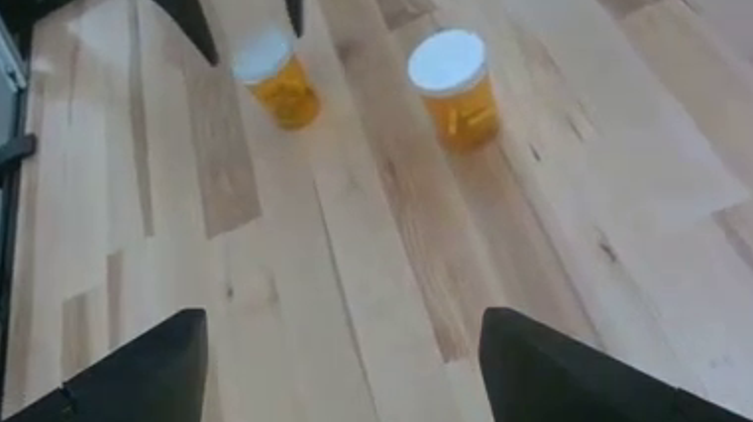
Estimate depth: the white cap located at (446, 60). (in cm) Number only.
36.8
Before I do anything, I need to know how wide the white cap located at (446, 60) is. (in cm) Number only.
4.4
